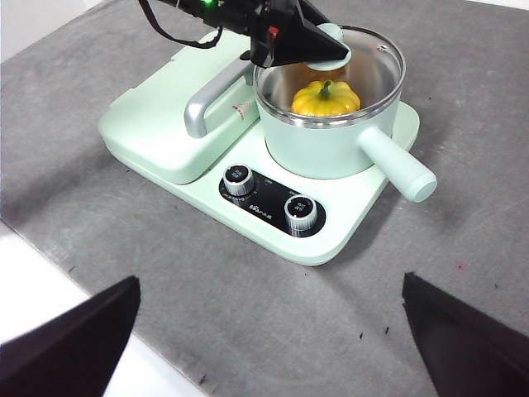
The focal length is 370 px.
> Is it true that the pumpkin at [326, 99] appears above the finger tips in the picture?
Yes.
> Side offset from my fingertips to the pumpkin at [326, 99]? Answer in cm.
6.2 centimetres to the right.
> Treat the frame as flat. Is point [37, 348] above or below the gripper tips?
Below.
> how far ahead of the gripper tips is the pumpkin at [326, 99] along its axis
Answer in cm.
32.9 centimetres.
